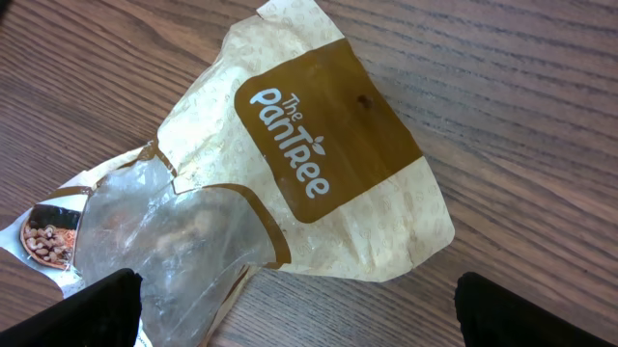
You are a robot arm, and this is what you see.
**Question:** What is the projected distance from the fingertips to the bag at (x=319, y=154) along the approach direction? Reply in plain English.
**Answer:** Moving straight along its axis, the tool tip reaches the level of the bag at (x=319, y=154) after 49 mm.

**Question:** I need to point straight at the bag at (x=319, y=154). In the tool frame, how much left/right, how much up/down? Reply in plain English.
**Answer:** The in-plane displacement from the gripper axis to the bag at (x=319, y=154) amounts to 5 mm right and 24 mm up.

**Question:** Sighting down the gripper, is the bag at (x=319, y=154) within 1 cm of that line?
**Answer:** No.

